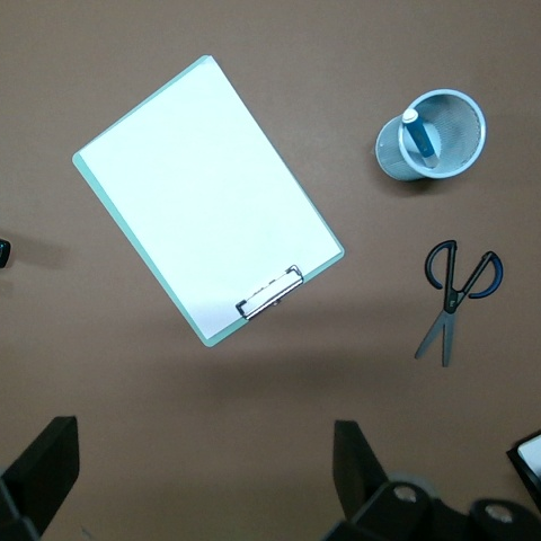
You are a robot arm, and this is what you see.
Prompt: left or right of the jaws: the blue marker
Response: Right.

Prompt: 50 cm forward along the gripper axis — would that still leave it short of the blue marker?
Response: No.

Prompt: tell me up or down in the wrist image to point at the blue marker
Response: Up.

